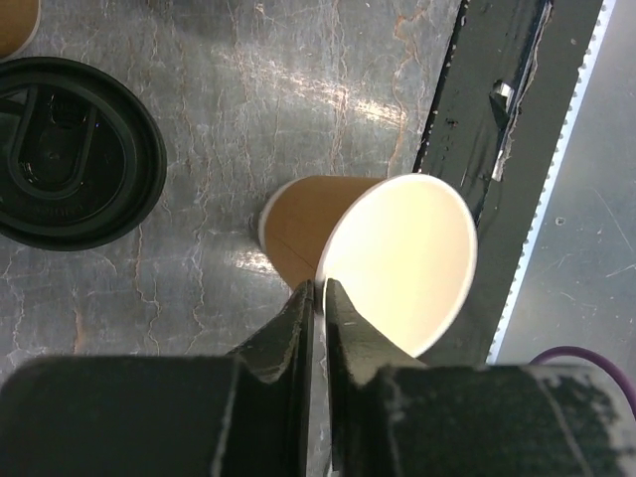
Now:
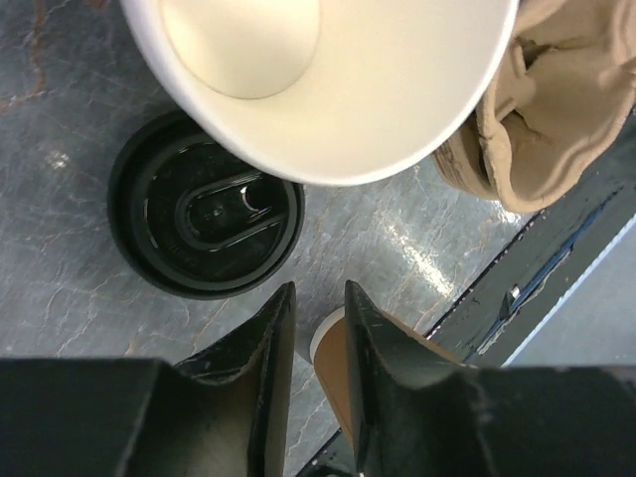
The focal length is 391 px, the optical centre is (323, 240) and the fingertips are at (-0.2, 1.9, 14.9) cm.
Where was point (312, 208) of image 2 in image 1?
[166, 105]
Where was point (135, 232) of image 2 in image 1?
out of view
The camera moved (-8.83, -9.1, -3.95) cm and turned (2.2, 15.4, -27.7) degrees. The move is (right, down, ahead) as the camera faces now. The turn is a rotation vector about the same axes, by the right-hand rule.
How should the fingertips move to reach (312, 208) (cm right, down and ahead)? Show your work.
In image 1: (166, 105)
Lens distortion: small
With the camera's turn undone = (166, 105) rotated by (-2.2, -15.4, 27.7) degrees = (128, 14)
Parallax in y = 14 - 208 = -194 px
Pixels from centre = 14 - 240 = -226 px
Depth = (focal length * move down - pixels from centre * move ahead) / parallax = (391 * (-9.1) - (-226) * (-3.95)) / (-194) = (-3558.1 - 892.7) / (-194) = -4450.8 / (-194) = 22.9 cm
Right of the camera = (x - centre x) * depth / focal length = (312 - 323) * 22.9 / 391 = -0.6 cm
Down from the camera = (y - centre y) * depth / focal length = (208 - 240) * 22.9 / 391 = -1.9 cm
From the fingertips = (right, down, depth) - fingertips = (-0.6, -1.9, 22.9) - (-0.2, 1.9, 14.9) = (-0.4, -3.8, 8.0) cm
Between the fingers? no
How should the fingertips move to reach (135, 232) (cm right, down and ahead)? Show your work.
In image 1: out of view, so can't triangulate
Depth ≈ 16.6 cm
Right of the camera = (x - centre x) * depth / focal length = (135 - 323) * 16.6 / 391 = -8.0 cm
Down from the camera = (y - centre y) * depth / focal length = (232 - 240) * 16.6 / 391 = -0.3 cm
From the fingertips = (right, down, depth) - fingertips = (-8.0, -0.3, 16.6) - (-0.2, 1.9, 14.9) = (-7.8, -2.2, 1.7) cm
Between the fingers? no
